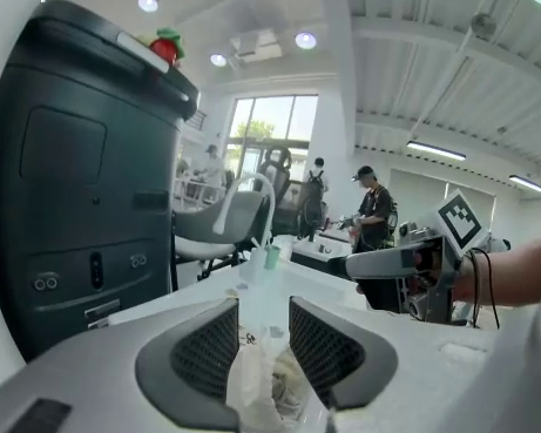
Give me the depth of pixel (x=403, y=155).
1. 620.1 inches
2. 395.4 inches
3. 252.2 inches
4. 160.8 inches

4. 160.8 inches

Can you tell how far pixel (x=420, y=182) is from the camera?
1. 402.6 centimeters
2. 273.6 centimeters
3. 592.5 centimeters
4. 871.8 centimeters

1. 402.6 centimeters

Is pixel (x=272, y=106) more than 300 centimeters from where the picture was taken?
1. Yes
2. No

1. Yes

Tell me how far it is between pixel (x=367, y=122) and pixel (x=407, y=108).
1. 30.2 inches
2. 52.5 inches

1. 30.2 inches

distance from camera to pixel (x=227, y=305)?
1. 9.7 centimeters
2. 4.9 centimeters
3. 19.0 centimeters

1. 9.7 centimeters

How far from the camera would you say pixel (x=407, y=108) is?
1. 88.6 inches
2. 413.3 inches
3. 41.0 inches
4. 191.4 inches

1. 88.6 inches

